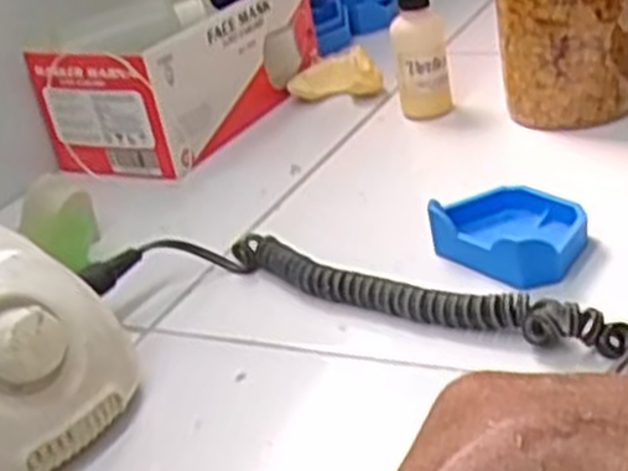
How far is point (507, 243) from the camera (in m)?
0.476
